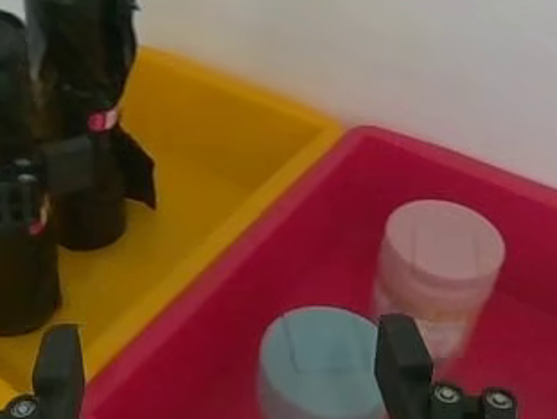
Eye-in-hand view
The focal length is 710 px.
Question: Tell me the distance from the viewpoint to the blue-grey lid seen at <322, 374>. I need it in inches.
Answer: Its depth is about 9.8 in.

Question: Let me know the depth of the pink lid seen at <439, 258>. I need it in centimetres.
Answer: About 30.3 cm.

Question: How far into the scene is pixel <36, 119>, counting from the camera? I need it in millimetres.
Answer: Estimated at 256 mm.

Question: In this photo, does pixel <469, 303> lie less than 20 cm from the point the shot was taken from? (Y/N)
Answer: N

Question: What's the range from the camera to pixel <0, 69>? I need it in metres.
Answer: About 0.226 m from the camera.

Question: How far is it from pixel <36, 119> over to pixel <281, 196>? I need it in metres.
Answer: My estimate is 0.130 m.

